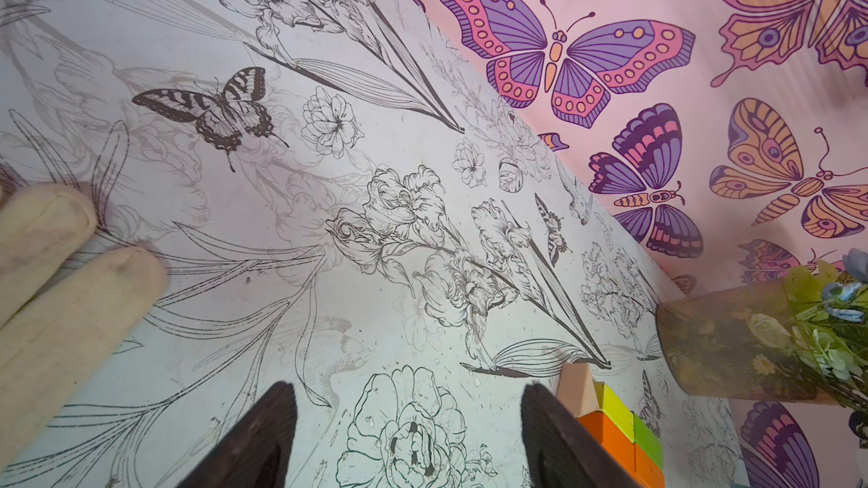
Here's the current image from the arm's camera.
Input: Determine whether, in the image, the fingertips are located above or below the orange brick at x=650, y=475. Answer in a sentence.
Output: In the image, the fingertips are above the orange brick at x=650, y=475.
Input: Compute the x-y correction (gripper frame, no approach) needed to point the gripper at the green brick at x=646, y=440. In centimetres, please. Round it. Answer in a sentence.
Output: Aligning the claw with the green brick at x=646, y=440 in the gripper's own frame takes 26cm right and 28cm down.
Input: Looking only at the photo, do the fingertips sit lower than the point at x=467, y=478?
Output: No.
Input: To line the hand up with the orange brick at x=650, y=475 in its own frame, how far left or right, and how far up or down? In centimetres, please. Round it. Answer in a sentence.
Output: To center the orange brick at x=650, y=475 on the tool axis, the gripper moves 25cm right and 30cm down.
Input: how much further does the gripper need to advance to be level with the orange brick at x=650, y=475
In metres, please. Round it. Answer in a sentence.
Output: The approach-axis offset between the TCP and the orange brick at x=650, y=475 is 0.13m.
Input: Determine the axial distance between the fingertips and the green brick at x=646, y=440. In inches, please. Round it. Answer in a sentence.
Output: To be level with the green brick at x=646, y=440, the gripper must still advance 6in.
